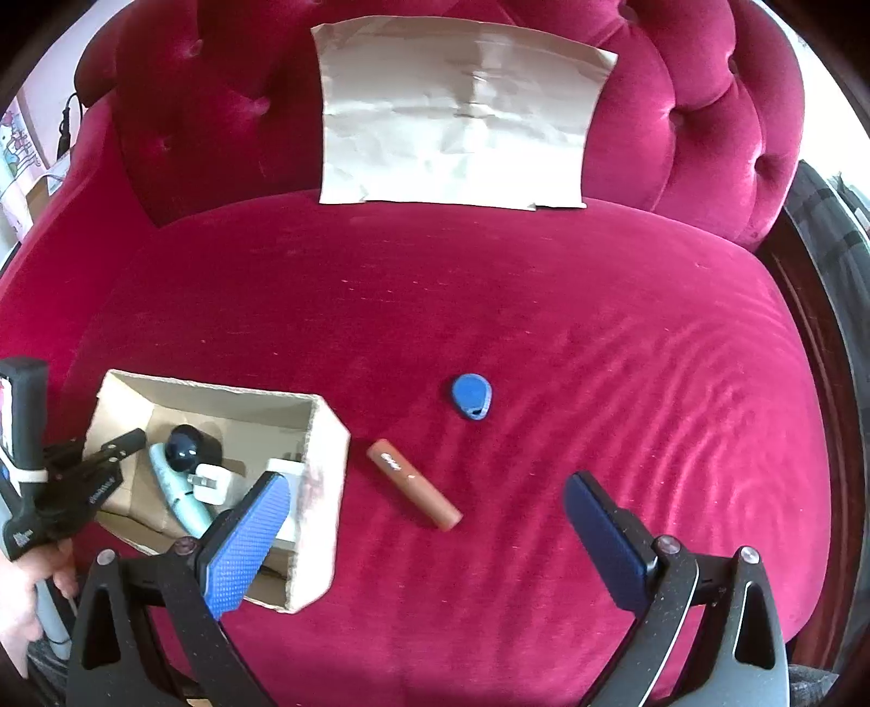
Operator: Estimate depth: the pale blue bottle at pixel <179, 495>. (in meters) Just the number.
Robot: 0.184
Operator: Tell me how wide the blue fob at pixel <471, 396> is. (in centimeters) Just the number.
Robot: 2.9
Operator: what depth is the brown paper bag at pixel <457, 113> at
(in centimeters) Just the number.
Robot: 26.1
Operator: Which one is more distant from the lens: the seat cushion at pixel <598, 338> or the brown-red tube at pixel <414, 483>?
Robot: seat cushion
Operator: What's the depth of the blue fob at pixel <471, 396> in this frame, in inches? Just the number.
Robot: 9.1
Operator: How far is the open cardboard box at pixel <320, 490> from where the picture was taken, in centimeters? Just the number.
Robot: 17.5
